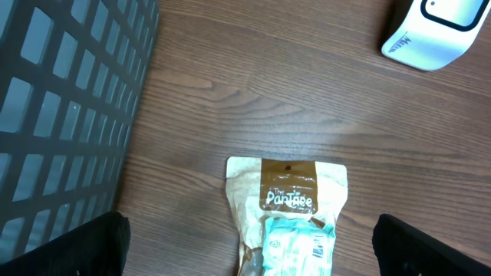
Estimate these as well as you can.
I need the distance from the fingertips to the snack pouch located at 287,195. Around 20.9 centimetres.
